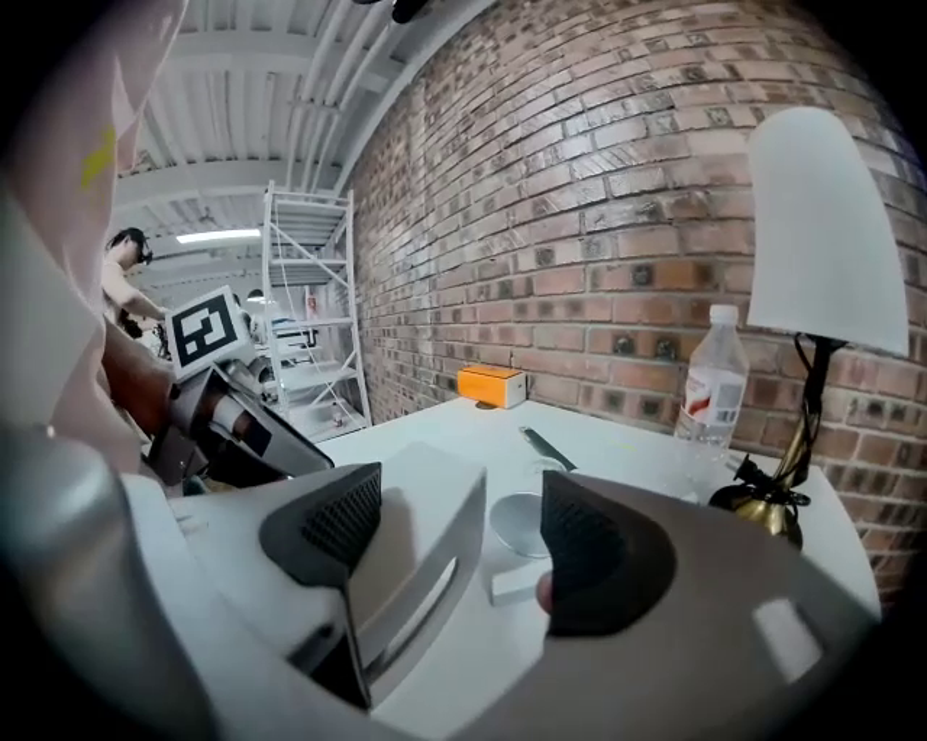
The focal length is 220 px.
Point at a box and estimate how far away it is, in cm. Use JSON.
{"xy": [500, 387], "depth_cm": 48.7}
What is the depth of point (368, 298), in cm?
131.4
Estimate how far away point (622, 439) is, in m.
0.323
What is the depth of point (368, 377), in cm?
155.9
